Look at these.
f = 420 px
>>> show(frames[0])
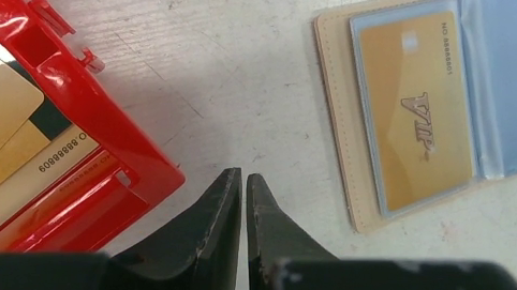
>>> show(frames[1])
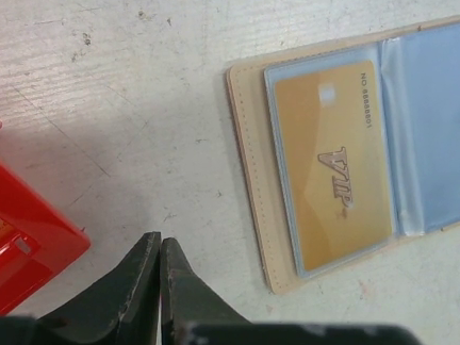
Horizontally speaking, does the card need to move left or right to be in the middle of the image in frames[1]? Left
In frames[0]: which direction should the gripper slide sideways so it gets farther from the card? Left
